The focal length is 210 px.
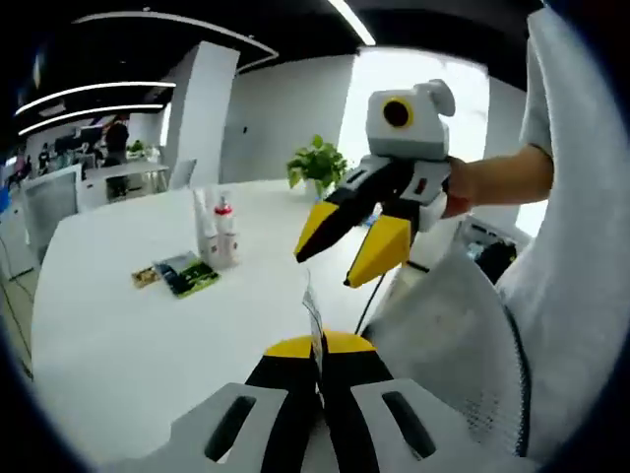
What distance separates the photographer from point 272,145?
9.653 feet

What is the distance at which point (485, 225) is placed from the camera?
166.6 cm

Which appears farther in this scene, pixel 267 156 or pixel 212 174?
pixel 267 156

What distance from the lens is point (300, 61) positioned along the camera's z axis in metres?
2.365

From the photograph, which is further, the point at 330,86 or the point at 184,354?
the point at 330,86

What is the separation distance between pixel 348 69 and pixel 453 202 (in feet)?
9.659

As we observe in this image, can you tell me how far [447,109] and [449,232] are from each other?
7.795ft

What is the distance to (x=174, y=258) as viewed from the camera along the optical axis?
42.2cm

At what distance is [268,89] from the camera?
2.723 meters

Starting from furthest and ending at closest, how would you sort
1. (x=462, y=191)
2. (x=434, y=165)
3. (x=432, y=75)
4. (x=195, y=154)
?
(x=195, y=154), (x=432, y=75), (x=462, y=191), (x=434, y=165)

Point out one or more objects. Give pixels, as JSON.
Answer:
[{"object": "desk", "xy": [118, 325]}, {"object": "light grey sleeve", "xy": [537, 108]}]

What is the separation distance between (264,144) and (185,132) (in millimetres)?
1279

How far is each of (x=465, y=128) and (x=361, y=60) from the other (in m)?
1.615

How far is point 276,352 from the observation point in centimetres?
8.2

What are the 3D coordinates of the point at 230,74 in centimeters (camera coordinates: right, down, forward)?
(-127.9, -234.5, 216.2)

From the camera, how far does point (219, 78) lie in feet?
6.741

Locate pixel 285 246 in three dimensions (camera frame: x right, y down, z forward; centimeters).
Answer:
(-9.7, 3.2, 61.2)

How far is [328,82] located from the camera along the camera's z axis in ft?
7.587
